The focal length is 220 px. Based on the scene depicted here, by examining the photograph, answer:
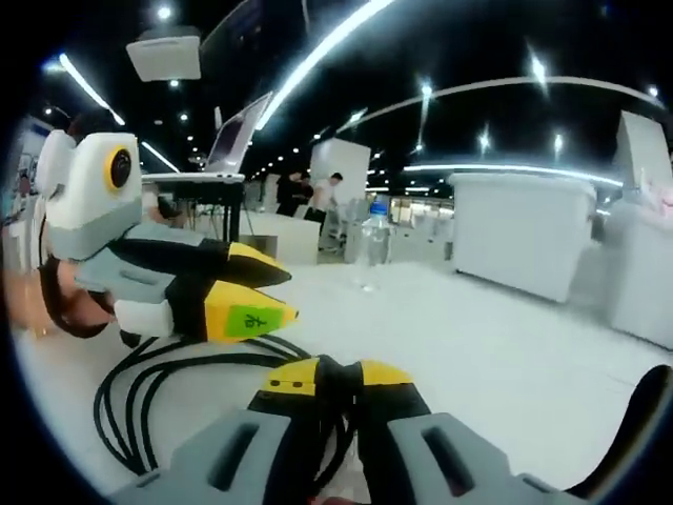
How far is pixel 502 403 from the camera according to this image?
11.2 centimetres

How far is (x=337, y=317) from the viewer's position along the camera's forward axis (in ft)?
0.841

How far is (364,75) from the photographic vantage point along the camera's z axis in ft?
7.999

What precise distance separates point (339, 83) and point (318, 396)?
3.727 meters

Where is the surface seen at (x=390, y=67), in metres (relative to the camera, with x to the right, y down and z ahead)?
(0.600, -2.499, 2.187)

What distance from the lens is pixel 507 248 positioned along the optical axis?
0.441 metres

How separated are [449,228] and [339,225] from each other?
2225 millimetres

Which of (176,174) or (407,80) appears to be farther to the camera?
(407,80)

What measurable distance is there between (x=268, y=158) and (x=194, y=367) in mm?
5906

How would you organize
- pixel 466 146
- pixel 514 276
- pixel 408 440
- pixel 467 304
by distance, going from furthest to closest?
pixel 466 146, pixel 514 276, pixel 467 304, pixel 408 440

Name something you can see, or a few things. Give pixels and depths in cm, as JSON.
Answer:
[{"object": "raised laptop", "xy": [240, 135], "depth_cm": 49.5}]

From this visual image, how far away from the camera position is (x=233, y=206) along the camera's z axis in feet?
2.119

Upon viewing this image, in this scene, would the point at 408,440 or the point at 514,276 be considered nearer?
the point at 408,440

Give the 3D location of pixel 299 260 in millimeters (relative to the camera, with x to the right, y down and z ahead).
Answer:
(-424, 65, 1987)

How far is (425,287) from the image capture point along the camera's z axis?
41.7cm

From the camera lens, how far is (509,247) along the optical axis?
0.436 metres

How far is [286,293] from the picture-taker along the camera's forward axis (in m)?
0.309

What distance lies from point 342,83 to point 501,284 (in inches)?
137.39
